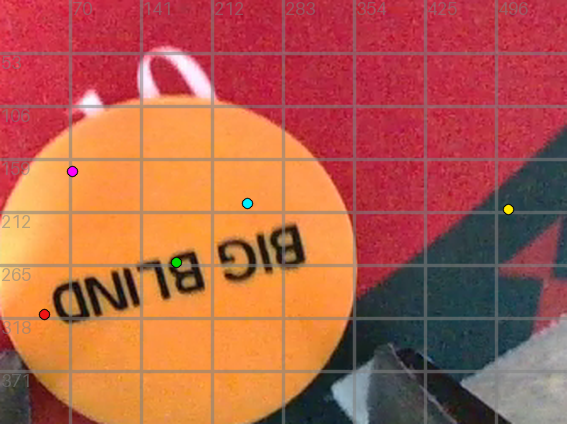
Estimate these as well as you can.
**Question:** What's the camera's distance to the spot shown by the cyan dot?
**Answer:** 86 millimetres

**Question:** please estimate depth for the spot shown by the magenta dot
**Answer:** 83 millimetres

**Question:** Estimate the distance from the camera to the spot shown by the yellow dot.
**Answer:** 98 millimetres

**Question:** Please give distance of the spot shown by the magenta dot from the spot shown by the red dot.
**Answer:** 20 millimetres

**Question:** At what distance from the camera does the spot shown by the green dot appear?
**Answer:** 87 millimetres

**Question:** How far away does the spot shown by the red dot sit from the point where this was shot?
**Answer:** 86 millimetres

